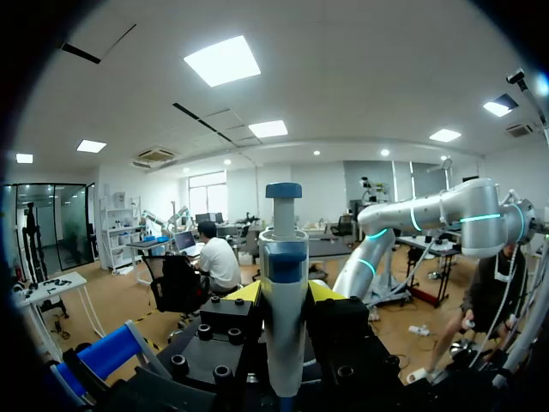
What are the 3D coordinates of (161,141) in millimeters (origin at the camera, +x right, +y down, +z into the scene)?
(-2269, -1376, 2647)

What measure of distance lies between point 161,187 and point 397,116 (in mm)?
6379

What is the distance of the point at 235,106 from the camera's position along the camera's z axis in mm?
2089

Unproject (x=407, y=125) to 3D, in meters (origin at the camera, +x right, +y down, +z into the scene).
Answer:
(2.294, -1.640, 2.478)

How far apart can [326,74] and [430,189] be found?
5.528m

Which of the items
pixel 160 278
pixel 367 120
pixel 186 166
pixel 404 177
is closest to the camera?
pixel 160 278

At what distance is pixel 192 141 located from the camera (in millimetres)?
3023

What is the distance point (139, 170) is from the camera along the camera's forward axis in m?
3.909

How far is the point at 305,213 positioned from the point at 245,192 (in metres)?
1.900

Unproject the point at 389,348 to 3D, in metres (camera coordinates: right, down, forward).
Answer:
(0.937, 1.179, 1.066)

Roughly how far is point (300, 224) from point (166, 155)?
403.8 centimetres

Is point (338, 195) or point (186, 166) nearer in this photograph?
point (186, 166)

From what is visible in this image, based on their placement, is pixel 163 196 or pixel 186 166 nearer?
pixel 186 166

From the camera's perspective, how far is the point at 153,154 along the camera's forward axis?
10.344 ft

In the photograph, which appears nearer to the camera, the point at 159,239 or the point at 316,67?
the point at 316,67

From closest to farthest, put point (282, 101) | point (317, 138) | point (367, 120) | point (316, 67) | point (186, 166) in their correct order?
point (316, 67)
point (282, 101)
point (367, 120)
point (317, 138)
point (186, 166)

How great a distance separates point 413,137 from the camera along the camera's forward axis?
9.743ft

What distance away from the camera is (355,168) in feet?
16.675

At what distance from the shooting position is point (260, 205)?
5.364 meters

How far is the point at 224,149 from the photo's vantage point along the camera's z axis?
3.822 m

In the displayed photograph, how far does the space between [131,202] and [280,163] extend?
14.595 feet

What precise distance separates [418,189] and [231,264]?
233.12 inches

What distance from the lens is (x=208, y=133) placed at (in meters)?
2.834
